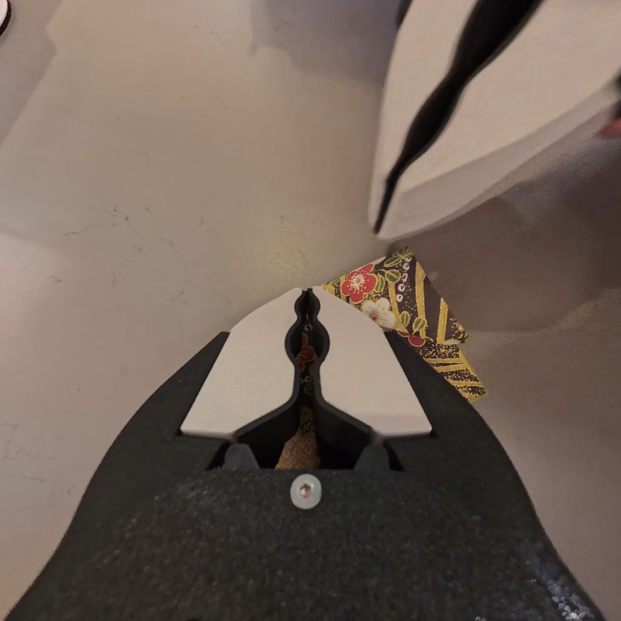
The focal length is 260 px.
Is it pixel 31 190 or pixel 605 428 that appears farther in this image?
pixel 31 190

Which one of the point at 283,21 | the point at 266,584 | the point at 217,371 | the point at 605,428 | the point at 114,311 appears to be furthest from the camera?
the point at 283,21

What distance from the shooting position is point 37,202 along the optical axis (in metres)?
0.172

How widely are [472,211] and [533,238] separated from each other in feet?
0.113

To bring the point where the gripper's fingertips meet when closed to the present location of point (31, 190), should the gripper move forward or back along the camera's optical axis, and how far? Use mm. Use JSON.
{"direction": "forward", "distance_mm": 31}

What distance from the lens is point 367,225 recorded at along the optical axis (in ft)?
0.494

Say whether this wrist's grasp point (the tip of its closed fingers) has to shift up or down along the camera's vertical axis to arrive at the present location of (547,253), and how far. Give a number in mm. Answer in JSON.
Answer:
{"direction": "up", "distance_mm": 21}

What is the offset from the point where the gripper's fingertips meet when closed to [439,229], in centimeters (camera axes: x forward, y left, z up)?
(0.3, -7.4, 3.5)

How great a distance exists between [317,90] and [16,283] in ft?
0.743

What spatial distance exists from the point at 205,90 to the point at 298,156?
8.3 centimetres

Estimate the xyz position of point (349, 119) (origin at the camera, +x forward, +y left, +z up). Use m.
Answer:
(0.162, -0.024, 0.119)

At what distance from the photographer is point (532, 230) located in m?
0.141

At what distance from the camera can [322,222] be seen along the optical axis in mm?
153

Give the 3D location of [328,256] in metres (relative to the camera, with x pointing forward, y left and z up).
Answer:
(0.150, -0.010, 0.031)

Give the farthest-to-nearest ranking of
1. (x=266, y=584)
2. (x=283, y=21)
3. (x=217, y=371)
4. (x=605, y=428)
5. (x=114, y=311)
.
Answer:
1. (x=283, y=21)
2. (x=114, y=311)
3. (x=605, y=428)
4. (x=217, y=371)
5. (x=266, y=584)

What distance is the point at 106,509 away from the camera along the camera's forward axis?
0.164 feet

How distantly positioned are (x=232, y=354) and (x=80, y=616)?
0.057m

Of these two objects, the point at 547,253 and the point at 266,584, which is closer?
the point at 266,584

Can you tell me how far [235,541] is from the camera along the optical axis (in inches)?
1.69

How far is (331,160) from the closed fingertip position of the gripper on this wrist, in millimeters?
84

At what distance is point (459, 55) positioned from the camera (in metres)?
0.066

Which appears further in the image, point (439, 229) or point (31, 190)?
point (31, 190)

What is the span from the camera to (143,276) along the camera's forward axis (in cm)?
15.8

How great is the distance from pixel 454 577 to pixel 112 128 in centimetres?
26.4

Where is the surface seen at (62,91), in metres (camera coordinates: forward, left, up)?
(0.185, 0.176, 0.156)

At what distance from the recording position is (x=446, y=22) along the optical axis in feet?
0.219

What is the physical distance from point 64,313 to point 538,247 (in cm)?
27.4
